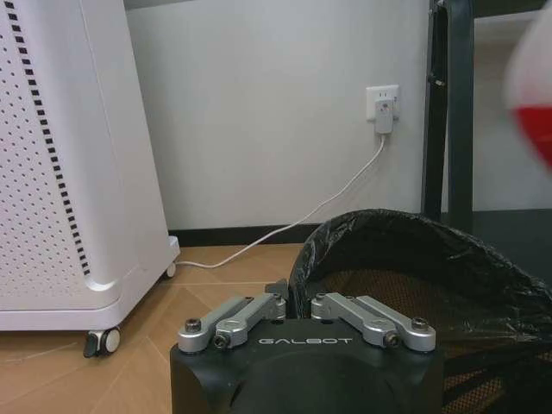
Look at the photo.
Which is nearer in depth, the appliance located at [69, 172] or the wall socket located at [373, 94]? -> The appliance is the nearer one.
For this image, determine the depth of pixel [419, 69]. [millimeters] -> Roughly 856mm.
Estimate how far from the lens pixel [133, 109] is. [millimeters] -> 705mm.
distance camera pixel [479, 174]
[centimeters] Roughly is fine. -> Roughly 92cm.
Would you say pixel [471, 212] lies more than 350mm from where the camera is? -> Yes
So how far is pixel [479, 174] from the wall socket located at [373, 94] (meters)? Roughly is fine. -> approx 0.37m
